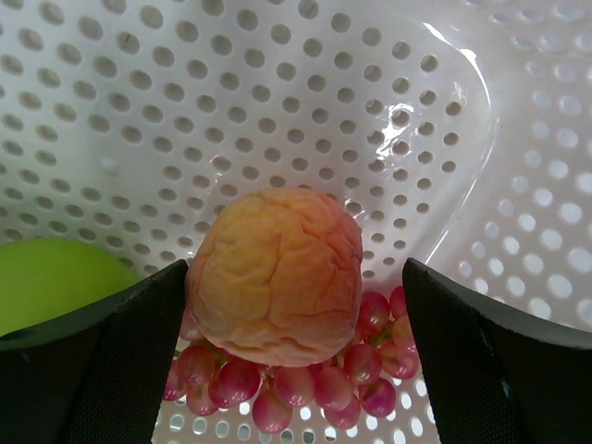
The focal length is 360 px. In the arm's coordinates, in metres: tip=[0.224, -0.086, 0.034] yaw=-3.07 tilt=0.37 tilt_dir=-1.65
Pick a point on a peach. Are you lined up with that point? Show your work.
Peach: at (274, 281)
Where the gripper would land: (294, 267)
Gap right in the picture ~ -0.007 m
Gap up in the picture ~ 0.023 m (as if seen from straight overhead; perspective puts the point's pixel below the landing spot)
Picture right, in the arm's axes = (cos(yaw), sin(yaw)) = (cos(-3.07), sin(-3.07)) = (-0.997, -0.072)
Picture up, in the arm's axes = (-sin(yaw), cos(yaw)) = (0.072, -0.997)
Move = gap right * picture right + gap up * picture up = -0.007 * (-0.997, -0.072) + 0.023 * (0.072, -0.997) = (0.009, -0.022) m
Target = tip + move = (0.224, -0.086) + (0.009, -0.022) = (0.233, -0.108) m
Distance to move = sqrt(0.009**2 + (-0.022)**2) = 0.024 m
Lined up (within 0.02 m)? 0.024 >= 0.02, so no
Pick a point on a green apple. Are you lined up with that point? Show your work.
Green apple: at (52, 277)
Where the gripper would land: (294, 267)
Gap right in the picture ~ -0.085 m
Gap up in the picture ~ 0.013 m (as if seen from straight overhead; perspective puts the point's pixel below the landing spot)
Picture right, in the arm's axes = (cos(yaw), sin(yaw)) = (cos(-3.07), sin(-3.07)) = (-0.997, -0.072)
Picture up, in the arm's axes = (-sin(yaw), cos(yaw)) = (0.072, -0.997)
Move = gap right * picture right + gap up * picture up = -0.085 * (-0.997, -0.072) + 0.013 * (0.072, -0.997) = (0.086, -0.007) m
Target = tip + move = (0.224, -0.086) + (0.086, -0.007) = (0.310, -0.093) m
Distance to move = sqrt(0.086**2 + (-0.007)**2) = 0.086 m
Lined up (within 0.02 m)? 0.086 >= 0.02, so no
